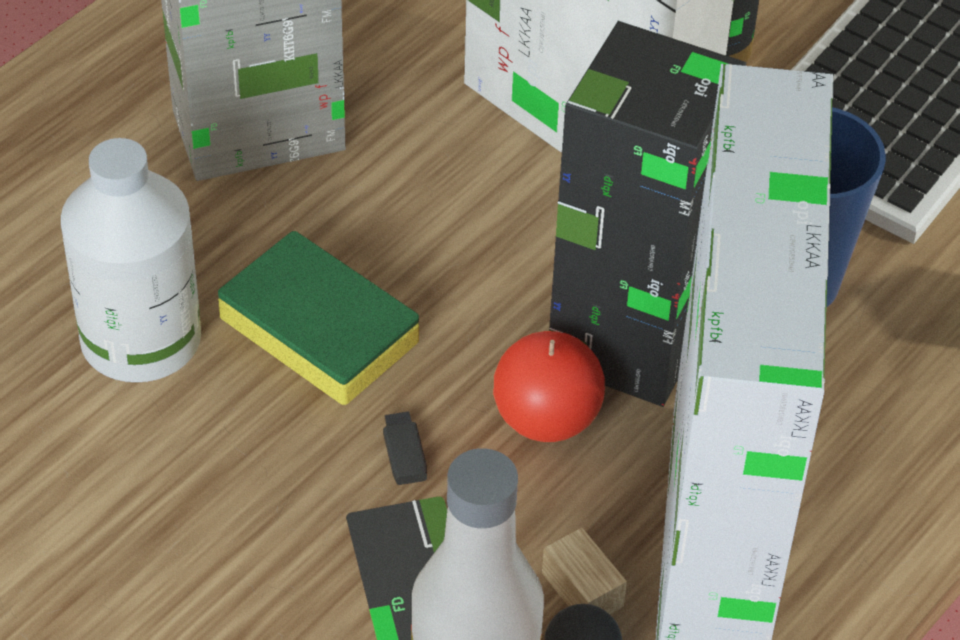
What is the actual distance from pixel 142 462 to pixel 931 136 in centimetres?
51.8

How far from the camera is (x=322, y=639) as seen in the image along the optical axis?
124.1cm

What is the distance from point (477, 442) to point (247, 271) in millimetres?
168

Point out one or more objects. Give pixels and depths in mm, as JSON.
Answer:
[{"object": "block", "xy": [583, 573], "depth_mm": 1244}, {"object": "plug", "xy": [404, 449], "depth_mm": 1311}]

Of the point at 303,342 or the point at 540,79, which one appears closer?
the point at 303,342

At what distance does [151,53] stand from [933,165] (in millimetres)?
490

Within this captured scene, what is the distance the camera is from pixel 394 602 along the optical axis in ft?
4.121

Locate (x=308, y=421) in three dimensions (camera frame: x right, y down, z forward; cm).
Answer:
(-9.5, 5.6, 133.3)

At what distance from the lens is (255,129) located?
56.29 inches

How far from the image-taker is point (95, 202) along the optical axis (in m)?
1.268

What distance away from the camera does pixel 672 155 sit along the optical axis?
119.8 cm

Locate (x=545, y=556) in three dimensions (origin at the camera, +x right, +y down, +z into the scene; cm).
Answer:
(3.4, 12.3, 125.6)

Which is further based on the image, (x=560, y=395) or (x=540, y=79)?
(x=540, y=79)

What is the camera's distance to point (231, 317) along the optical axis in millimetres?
1367

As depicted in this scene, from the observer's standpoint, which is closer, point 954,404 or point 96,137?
point 954,404

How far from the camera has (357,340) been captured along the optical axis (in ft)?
4.393

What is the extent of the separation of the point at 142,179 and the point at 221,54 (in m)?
0.142

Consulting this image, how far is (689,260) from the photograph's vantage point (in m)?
1.267
